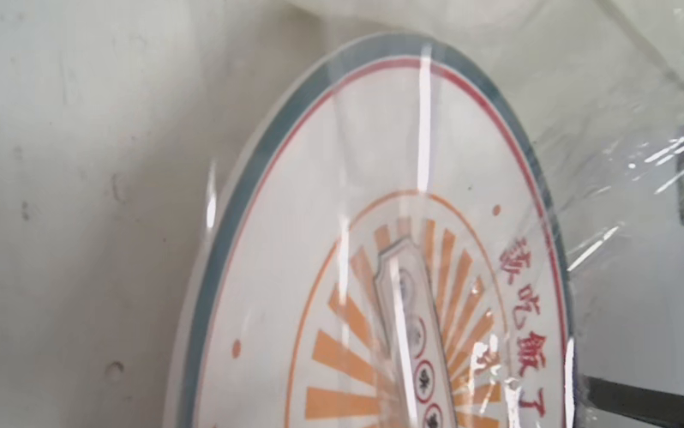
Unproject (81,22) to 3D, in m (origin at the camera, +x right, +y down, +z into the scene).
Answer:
(-0.044, -0.030, 0.091)

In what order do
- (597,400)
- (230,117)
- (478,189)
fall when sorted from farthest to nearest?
(597,400), (478,189), (230,117)

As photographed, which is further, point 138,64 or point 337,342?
point 337,342

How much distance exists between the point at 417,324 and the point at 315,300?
0.047 metres

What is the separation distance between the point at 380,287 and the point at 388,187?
2.5cm

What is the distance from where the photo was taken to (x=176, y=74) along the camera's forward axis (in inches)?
4.23

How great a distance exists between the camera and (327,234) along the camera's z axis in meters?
0.136

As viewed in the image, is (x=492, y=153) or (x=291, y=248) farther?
(x=492, y=153)

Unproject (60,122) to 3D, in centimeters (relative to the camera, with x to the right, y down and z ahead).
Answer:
(-4.6, -1.4, 8.8)

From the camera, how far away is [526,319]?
0.719ft

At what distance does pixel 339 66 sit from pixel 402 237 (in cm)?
5.0

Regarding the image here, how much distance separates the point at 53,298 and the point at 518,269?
6.52 inches

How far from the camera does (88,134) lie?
0.303 feet

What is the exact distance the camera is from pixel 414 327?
0.169m

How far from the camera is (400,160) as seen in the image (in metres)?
0.162

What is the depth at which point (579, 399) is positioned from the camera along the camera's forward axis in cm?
24.3

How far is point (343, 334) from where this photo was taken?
0.142 metres

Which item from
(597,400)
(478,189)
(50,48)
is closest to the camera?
(50,48)

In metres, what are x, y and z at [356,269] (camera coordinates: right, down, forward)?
(0.002, 0.013, 0.146)

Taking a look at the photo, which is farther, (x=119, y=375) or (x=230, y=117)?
(x=230, y=117)

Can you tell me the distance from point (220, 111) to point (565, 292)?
0.553 ft

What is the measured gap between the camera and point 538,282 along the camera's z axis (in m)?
0.226

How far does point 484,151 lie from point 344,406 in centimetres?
9.3
